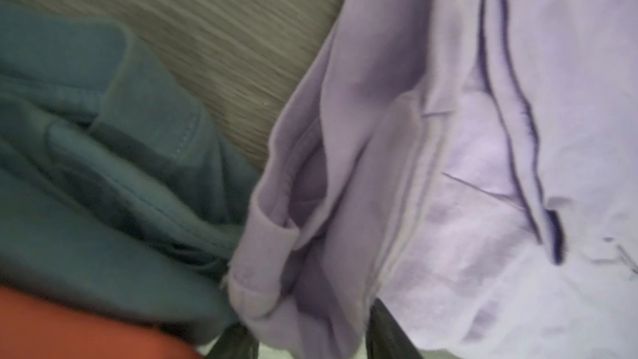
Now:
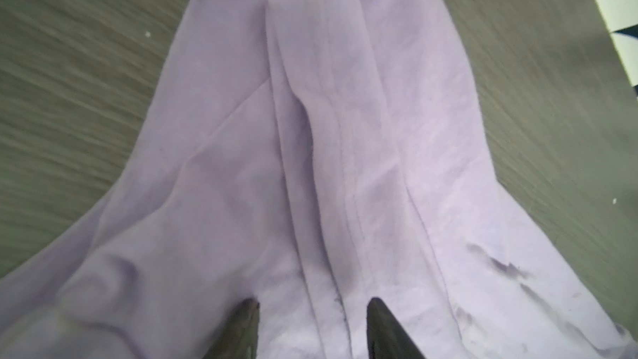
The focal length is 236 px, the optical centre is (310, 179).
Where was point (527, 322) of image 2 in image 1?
out of view
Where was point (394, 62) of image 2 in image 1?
out of view
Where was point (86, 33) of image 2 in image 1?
out of view
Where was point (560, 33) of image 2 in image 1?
out of view
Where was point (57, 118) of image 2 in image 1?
out of view
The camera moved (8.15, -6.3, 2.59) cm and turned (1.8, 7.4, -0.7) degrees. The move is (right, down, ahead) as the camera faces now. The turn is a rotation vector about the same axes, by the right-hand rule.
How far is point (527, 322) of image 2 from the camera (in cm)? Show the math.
Same point in image 1: out of view, so can't triangulate
Estimated depth ~ 18.8 cm
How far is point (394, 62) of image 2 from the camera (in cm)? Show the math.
Same point in image 1: out of view, so can't triangulate
Estimated depth ~ 11.1 cm
